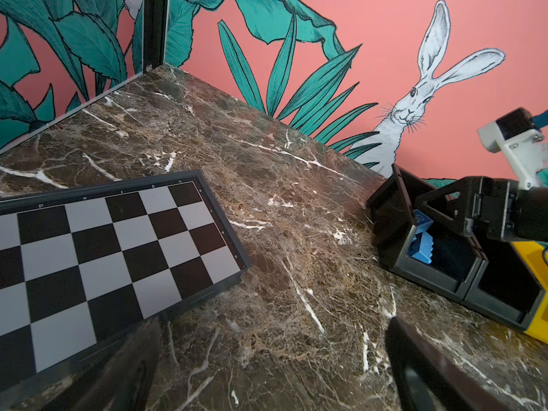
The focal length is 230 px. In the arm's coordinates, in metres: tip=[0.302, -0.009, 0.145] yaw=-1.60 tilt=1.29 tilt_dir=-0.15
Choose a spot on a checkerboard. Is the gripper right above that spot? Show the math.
Checkerboard: at (68, 264)
Going straight down, the gripper lands at: (199, 390)
Gap right in the image ≈ -0.112 m
Gap up in the image ≈ 0.056 m
Image right, in the arm's axes = (cos(yaw), sin(yaw)) = (cos(-1.60), sin(-1.60)) = (-0.029, -1.000)
Image up, in the arm's axes = (-sin(yaw), cos(yaw)) = (1.000, -0.029)
Move = gap right × image right + gap up × image up = -0.112 × (-0.029, -1.000) + 0.056 × (1.000, -0.029) = (0.059, 0.110) m
Target = tip + move = (0.302, -0.009) + (0.059, 0.110) = (0.361, 0.101) m
Length of the move = √(0.059² + 0.110²) = 0.125 m
Lined up (within 0.02 m)? 0.125 ≥ 0.02, so no
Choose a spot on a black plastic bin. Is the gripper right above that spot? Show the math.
Black plastic bin: at (458, 263)
Going straight down, the gripper lands at: (199, 390)
Gap right in the image ≈ 0.342 m
Gap up in the image ≈ 0.149 m
Image right, in the arm's axes = (cos(yaw), sin(yaw)) = (cos(-1.60), sin(-1.60)) = (-0.029, -1.000)
Image up, in the arm's axes = (-sin(yaw), cos(yaw)) = (1.000, -0.029)
Move = gap right × image right + gap up × image up = 0.342 × (-0.029, -1.000) + 0.149 × (1.000, -0.029) = (0.139, -0.346) m
Target = tip + move = (0.302, -0.009) + (0.139, -0.346) = (0.441, -0.355) m
Length of the move = √(0.139² + (-0.346)²) = 0.373 m
Lined up (within 0.02 m)? 0.373 ≥ 0.02, so no
